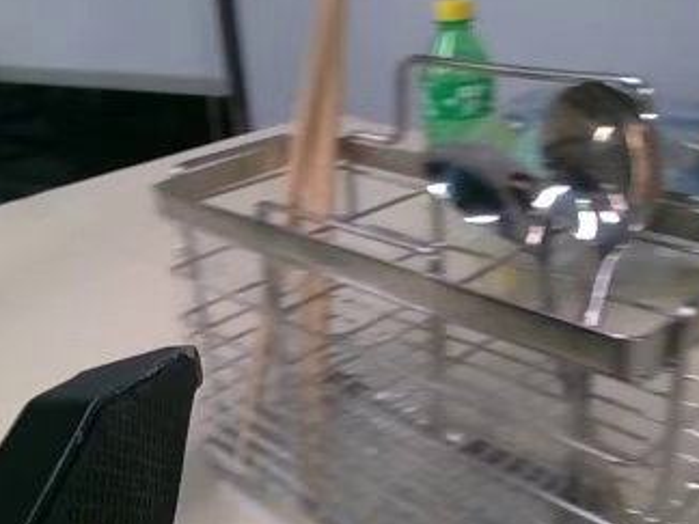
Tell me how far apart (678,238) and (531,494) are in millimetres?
85

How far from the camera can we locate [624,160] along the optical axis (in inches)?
9.50

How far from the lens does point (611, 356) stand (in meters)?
0.19

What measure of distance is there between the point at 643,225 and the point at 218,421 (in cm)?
19.3

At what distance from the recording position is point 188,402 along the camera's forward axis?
0.317ft

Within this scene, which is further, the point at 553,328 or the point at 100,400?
the point at 553,328

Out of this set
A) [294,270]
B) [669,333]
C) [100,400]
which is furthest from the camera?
[294,270]

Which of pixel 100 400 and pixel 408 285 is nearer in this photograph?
pixel 100 400

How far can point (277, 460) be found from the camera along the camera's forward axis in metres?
0.33

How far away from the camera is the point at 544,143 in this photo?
254 mm

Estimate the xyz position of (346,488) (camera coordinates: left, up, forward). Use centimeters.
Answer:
(0.1, -8.2, 30.0)

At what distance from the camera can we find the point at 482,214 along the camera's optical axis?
261 mm

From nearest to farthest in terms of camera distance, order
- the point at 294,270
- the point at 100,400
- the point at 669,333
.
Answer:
the point at 100,400 < the point at 669,333 < the point at 294,270

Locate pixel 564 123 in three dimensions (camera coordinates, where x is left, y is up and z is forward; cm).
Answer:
(-6.3, 4.0, 25.1)

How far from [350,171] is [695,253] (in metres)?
0.15

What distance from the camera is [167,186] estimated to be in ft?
1.04

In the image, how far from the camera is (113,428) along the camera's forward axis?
75 mm

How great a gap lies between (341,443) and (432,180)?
98 mm

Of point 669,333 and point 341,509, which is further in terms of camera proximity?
point 341,509

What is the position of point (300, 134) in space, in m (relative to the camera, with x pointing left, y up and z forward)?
(0.020, 0.051, 0.350)

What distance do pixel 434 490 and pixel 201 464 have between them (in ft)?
0.54

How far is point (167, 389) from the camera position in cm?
9.0

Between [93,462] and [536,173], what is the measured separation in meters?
0.21
